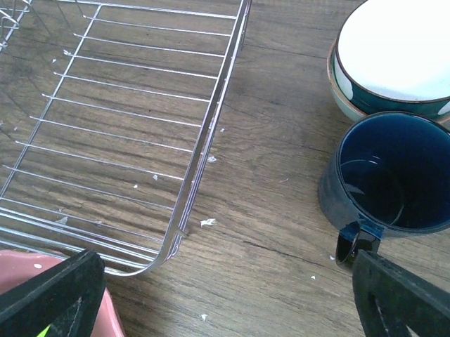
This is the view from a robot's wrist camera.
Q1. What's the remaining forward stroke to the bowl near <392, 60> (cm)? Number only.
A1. 16.2

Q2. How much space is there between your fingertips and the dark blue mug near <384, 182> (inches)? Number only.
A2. 8.8

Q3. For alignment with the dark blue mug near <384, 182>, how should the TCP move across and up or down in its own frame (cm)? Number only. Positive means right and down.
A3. 15.0, 5.0

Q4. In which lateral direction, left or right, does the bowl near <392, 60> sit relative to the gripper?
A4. right

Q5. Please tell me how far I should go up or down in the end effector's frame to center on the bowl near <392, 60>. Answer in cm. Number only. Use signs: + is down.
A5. -5.8

